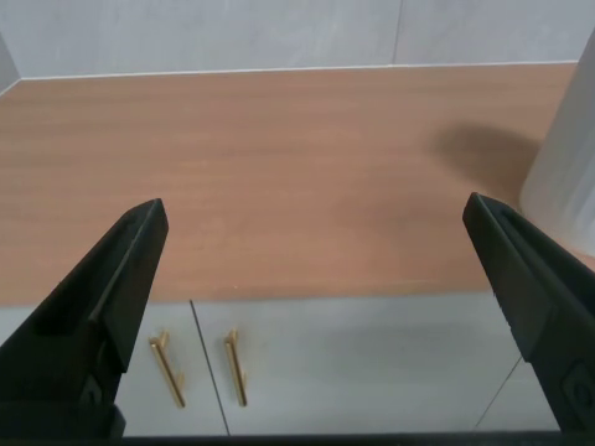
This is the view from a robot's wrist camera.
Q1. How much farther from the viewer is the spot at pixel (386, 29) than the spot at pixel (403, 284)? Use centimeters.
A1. 44.8 centimetres

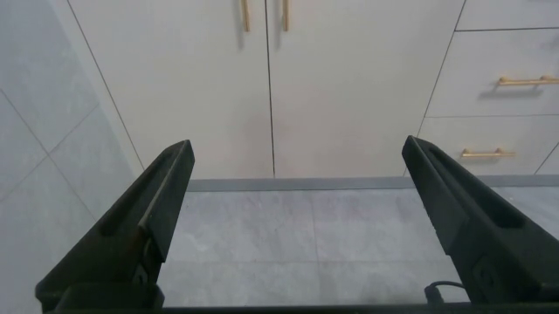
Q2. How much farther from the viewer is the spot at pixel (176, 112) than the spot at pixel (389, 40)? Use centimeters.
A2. 11.6 centimetres

